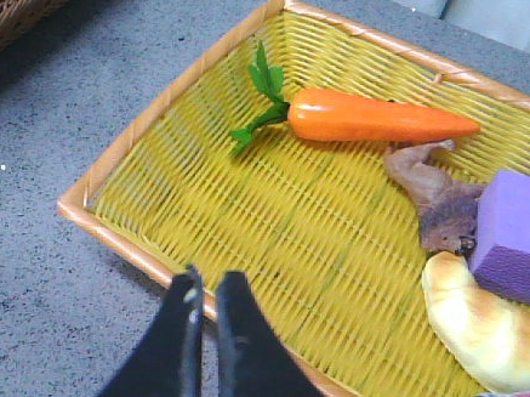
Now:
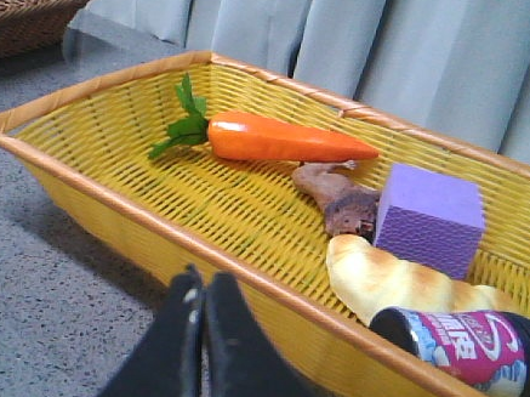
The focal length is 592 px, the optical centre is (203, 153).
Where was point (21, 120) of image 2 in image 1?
[101, 180]
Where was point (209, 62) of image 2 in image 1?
[282, 10]
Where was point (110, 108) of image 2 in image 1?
[185, 116]
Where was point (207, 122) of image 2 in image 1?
[288, 105]
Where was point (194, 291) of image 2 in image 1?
on the gripper
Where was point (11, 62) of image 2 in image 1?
[66, 13]
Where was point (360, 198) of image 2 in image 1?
[460, 202]
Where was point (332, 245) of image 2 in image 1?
[430, 274]
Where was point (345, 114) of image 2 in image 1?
[442, 79]
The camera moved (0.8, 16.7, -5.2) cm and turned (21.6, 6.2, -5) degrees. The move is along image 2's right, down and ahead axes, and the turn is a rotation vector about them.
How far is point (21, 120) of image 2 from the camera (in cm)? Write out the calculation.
Match in image 1: (101, 180)
Lens distortion: small
Corrected for the turn = (101, 180) rotated by (-21.6, -6.2, 5) degrees = (7, 410)
Parallax in y = 410 - 120 = 290 px
Pixels from centre = 410 - 153 = 257 px
Depth = (focal length * move down - pixels from centre * move ahead) / parallax = (592 * 16.7 - 257 * (-5.2)) / 290 = (9886.4 - (-1336.4)) / 290 = 11222.8 / 290 = 38.7 cm
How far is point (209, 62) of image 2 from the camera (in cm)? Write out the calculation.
Match in image 1: (282, 10)
Lens distortion: small
Corrected for the turn = (282, 10) rotated by (-21.6, -6.2, 5) degrees = (218, 241)
Parallax in y = 241 - 62 = 179 px
Pixels from centre = 241 - 153 = 88 px
Depth = (focal length * move down - pixels from centre * move ahead) / parallax = (592 * 16.7 - 88 * (-5.2)) / 179 = (9886.4 - (-457.6)) / 179 = 10344 / 179 = 57.8 cm
